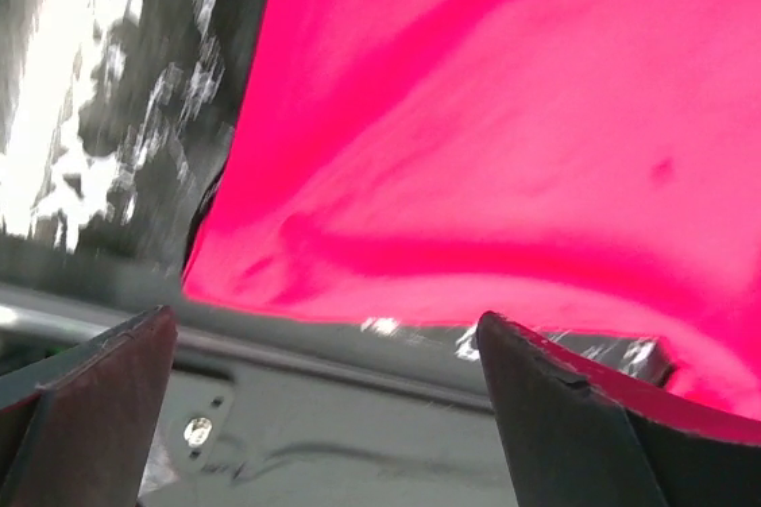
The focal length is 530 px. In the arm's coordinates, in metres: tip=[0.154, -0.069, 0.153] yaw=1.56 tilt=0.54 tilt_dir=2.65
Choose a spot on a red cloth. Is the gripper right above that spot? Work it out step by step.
Red cloth: pixel (501, 119)
Where the gripper would land: (259, 193)
Error right in the image ≈ 0.138 m
Error up in the image ≈ 0.034 m
Image right, in the arm's axes = (cos(yaw), sin(yaw)) = (cos(1.56), sin(1.56)) = (0.011, 1.000)
Image up, in the arm's axes = (-sin(yaw), cos(yaw)) = (-1.000, 0.011)
Move = error right × image right + error up × image up = 0.138 × (0.011, 1.000) + 0.034 × (-1.000, 0.011) = (-0.032, 0.138) m
Target = tip + move = (0.154, -0.069) + (-0.032, 0.138) = (0.122, 0.069) m
Distance to move = √((-0.032)² + 0.138²) = 0.142 m
Lined up (within 0.02 m)? 0.142 ≥ 0.02, so no
